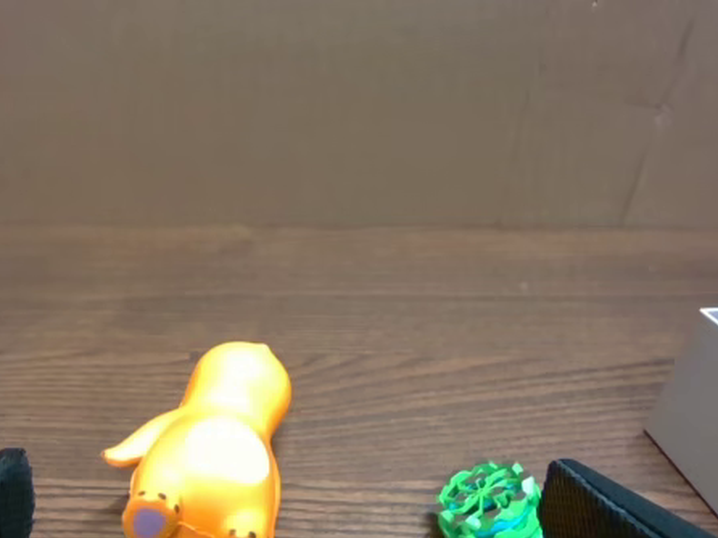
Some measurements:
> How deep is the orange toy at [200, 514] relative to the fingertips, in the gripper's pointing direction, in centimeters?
about 8.3 cm
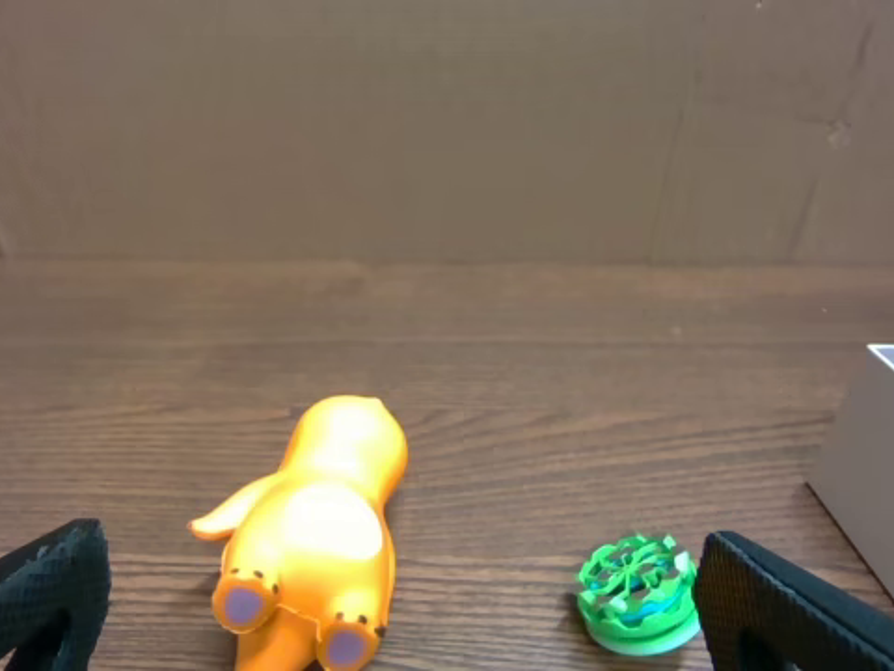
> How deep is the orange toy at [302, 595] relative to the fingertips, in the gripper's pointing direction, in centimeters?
about 8.3 cm
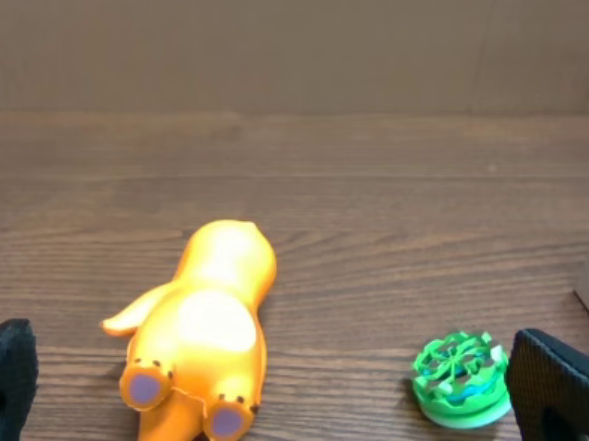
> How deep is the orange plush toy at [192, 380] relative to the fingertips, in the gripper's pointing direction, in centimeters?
about 7.8 cm
